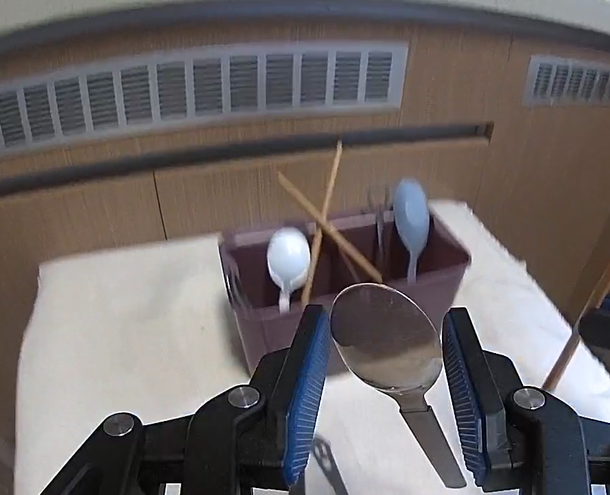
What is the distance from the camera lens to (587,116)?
55.4cm

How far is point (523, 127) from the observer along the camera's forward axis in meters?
0.533

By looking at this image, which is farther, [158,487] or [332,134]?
[332,134]

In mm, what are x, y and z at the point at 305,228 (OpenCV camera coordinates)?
(0, -15, 344)

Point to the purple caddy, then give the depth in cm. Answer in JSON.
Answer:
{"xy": [272, 325], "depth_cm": 28.4}

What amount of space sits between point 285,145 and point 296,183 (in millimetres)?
49

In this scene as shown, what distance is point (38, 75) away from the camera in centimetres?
33.6

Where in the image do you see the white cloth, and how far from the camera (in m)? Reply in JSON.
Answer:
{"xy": [121, 358], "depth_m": 0.360}

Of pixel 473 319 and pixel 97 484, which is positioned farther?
pixel 473 319

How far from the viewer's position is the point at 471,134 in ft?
1.733

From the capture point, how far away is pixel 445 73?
454mm

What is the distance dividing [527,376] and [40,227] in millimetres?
542

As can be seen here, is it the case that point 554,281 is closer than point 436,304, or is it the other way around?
point 436,304

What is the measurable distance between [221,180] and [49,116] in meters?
0.211

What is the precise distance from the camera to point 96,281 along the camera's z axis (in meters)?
0.437

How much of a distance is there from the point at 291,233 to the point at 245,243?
3.8 centimetres

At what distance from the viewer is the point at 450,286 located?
12.68 inches

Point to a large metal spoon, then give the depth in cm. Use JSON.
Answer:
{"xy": [385, 345], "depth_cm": 12.4}

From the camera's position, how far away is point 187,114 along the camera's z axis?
410 mm

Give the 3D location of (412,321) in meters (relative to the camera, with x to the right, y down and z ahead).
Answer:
(0.031, 0.022, 0.121)
